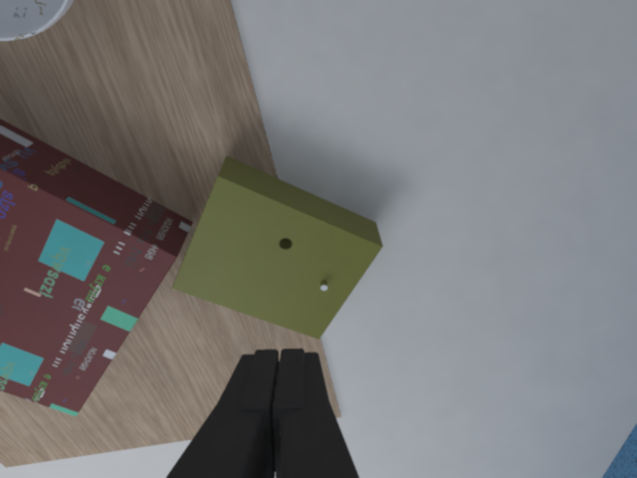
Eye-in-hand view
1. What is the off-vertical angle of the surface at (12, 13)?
approximately 43°
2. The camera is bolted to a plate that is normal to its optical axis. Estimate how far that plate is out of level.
approximately 32°
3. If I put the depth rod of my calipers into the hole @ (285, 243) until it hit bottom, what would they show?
approximately 13 mm
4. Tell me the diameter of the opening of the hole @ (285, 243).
approximately 11 mm
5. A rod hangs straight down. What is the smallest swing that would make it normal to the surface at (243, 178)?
approximately 90°
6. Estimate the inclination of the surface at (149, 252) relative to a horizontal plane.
approximately 0°
